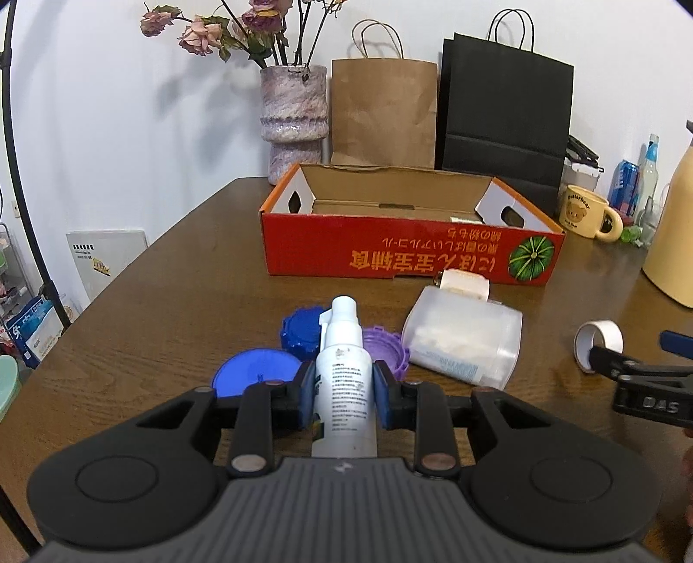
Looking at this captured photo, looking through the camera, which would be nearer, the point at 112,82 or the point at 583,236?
the point at 583,236

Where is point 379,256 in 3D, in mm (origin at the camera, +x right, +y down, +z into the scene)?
(33, -25, 317)

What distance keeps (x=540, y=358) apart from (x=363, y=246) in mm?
195

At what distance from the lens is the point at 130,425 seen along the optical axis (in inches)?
2.48

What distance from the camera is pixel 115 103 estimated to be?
1.986 feet

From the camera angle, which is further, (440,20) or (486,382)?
(440,20)

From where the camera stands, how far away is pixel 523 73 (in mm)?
433

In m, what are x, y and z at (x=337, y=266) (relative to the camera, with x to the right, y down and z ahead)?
(-0.009, -0.015, 0.325)

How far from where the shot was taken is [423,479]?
0.175 ft

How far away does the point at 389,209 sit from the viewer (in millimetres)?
506

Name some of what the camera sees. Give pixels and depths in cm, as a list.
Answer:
- open red cardboard box (408, 255): 31.6 cm
- purple cap (386, 346): 22.2 cm
- blue lid (251, 372): 19.9 cm
- white spray bottle (345, 381): 13.2 cm
- frosted plastic box (464, 349): 20.6 cm
- white plug (466, 283): 25.9 cm

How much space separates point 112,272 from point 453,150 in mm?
1076

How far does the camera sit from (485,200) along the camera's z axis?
0.488m

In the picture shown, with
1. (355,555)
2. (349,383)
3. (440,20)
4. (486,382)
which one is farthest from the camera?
(440,20)

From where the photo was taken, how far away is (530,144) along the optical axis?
0.497 meters

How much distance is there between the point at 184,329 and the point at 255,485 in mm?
243

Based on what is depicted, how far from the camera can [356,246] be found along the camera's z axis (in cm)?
31.1

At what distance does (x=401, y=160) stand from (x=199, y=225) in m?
0.381
